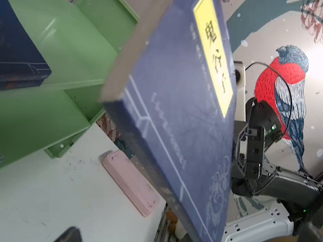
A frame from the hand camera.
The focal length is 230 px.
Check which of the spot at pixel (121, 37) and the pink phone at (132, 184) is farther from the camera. The pink phone at (132, 184).
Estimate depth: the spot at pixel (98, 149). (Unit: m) 0.729 metres.
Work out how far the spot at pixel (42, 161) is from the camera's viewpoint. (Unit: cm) 55.0 centimetres.
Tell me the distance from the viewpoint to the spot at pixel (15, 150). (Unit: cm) 34.9 centimetres.
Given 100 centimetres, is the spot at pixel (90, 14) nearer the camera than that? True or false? True.
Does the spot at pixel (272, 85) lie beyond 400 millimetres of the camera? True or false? True.
